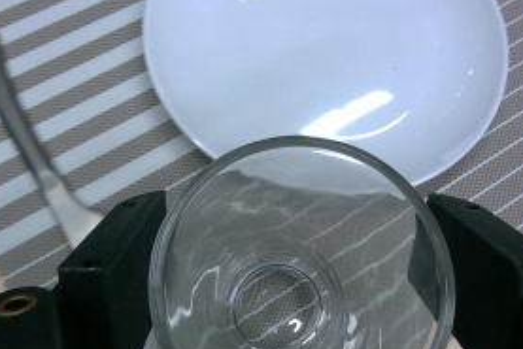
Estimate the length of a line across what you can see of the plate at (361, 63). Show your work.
Actual span ~ 18.7 cm
Edges: (153, 83), (505, 83)
Span in the image = 505 - 153 = 352 px
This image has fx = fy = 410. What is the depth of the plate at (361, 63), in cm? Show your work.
Depth = focal length * actual span / span in the image = 410 * 18.7 / 352 = 21.8 cm
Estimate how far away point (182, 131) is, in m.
0.223
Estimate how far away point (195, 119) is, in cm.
20.9
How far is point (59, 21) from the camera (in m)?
0.237
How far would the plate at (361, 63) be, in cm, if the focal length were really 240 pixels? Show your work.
Depth = focal length * actual span / span in the image = 240 * 18.7 / 352 = 12.8 cm
